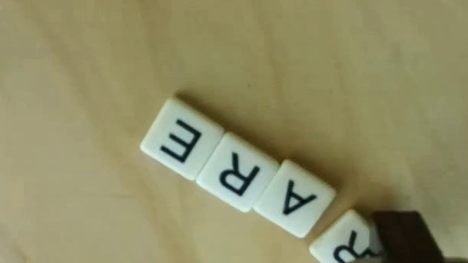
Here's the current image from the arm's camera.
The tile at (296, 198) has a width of 0.018 m.
